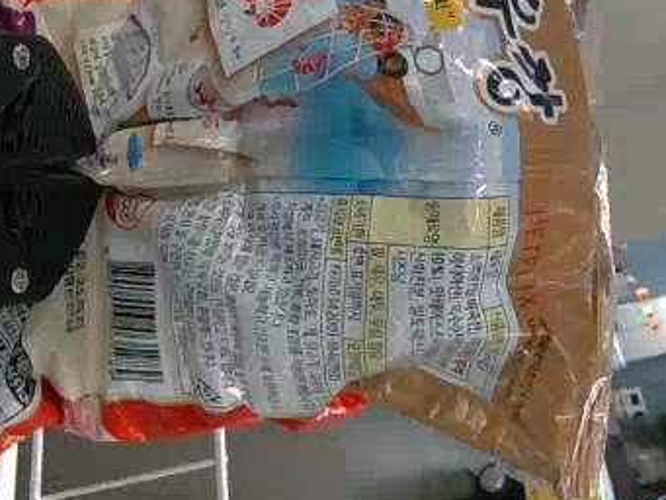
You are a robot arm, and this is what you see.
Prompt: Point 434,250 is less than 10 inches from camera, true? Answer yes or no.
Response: Yes

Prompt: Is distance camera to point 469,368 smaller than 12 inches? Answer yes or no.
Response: Yes

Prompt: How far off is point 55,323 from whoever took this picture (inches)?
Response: 7.1

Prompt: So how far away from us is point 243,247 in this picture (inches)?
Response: 6.7

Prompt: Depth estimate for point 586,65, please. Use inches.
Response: 6.4

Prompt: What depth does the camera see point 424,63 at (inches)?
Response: 6.2

